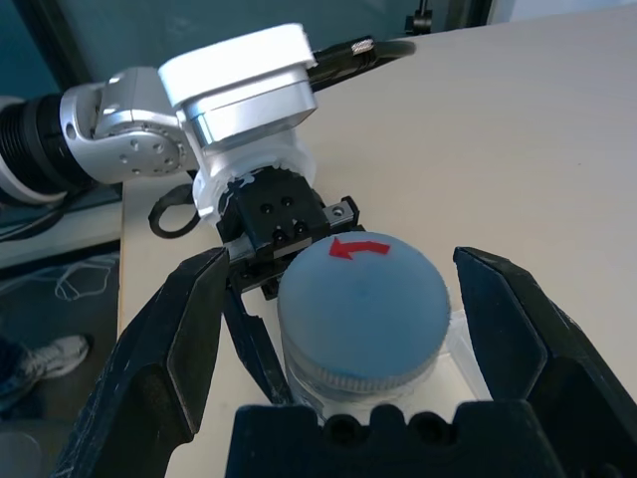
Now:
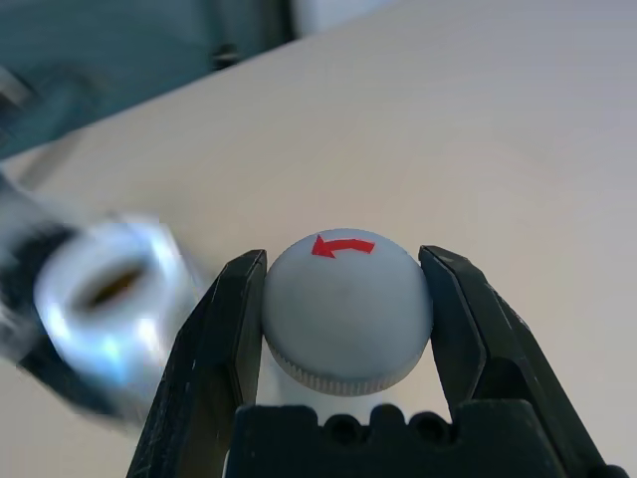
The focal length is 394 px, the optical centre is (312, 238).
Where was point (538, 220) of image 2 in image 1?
out of view
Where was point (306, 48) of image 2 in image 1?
[516, 31]
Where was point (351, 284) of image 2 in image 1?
moved
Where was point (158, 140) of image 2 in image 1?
[346, 84]
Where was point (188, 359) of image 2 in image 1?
on the gripper
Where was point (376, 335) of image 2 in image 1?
moved
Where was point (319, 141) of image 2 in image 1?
[517, 132]
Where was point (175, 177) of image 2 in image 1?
[358, 123]
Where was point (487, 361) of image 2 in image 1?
on the gripper
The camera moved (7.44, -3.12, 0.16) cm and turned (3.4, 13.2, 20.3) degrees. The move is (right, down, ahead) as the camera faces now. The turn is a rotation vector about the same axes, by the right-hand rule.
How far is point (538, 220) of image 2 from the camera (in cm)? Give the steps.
Same point in image 1: out of view, so can't triangulate
Estimated depth ≈ 38.4 cm
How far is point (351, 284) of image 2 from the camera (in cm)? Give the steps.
Same point in image 1: it moved, so can't triangulate
Estimated depth ≈ 11.0 cm
